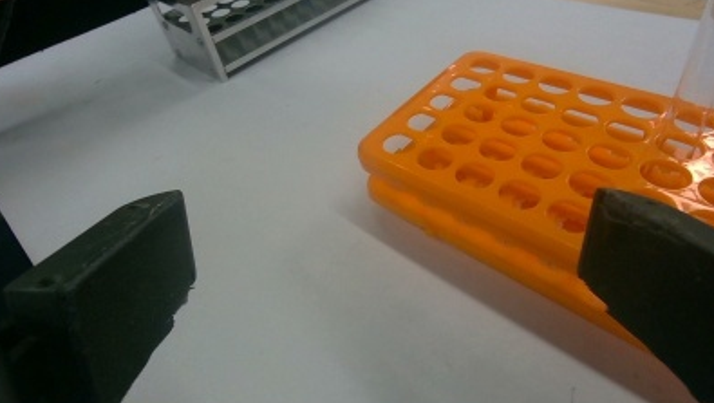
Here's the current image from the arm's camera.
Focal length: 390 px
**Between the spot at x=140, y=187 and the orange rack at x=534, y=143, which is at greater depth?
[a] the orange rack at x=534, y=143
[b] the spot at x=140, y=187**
b

